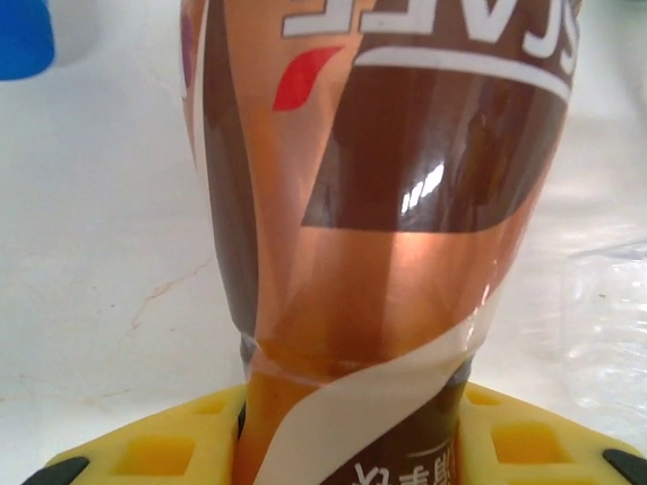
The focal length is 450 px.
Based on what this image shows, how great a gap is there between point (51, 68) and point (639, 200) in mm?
206

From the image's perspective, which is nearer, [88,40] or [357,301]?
[357,301]

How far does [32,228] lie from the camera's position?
14.3 cm

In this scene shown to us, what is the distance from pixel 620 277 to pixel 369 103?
0.463 ft

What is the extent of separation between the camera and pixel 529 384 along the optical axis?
14.0 centimetres

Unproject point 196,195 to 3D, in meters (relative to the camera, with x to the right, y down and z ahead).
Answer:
(-0.041, -0.015, 0.146)

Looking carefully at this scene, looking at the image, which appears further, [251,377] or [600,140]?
[600,140]

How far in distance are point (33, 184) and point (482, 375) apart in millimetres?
157

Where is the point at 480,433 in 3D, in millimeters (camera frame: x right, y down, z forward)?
(24, 30, 68)

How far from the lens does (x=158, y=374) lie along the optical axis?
138 millimetres

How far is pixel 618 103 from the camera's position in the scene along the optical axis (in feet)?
0.508

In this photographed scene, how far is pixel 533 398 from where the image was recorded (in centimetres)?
13.9

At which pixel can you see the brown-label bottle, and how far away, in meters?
[381,231], 0.048 meters

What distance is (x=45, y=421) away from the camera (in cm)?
13.5

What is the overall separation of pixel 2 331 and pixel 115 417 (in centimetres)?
4.4

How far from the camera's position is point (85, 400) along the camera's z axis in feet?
0.446

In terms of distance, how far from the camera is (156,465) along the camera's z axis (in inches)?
2.81
